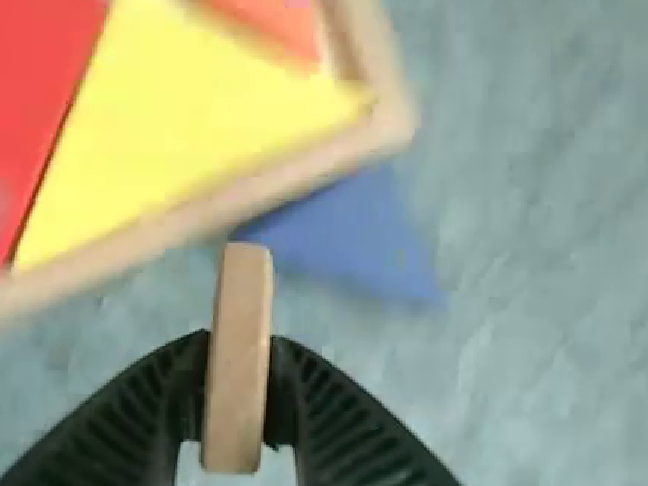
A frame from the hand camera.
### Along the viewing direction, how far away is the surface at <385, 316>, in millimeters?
About 196 millimeters.

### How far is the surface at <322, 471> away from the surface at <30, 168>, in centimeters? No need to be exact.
About 10 centimeters.

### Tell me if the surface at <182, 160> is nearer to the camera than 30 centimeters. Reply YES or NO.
YES.

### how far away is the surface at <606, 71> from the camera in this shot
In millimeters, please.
About 211 millimeters.

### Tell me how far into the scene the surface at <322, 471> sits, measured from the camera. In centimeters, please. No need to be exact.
About 9 centimeters.

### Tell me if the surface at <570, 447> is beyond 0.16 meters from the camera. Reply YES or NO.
YES.

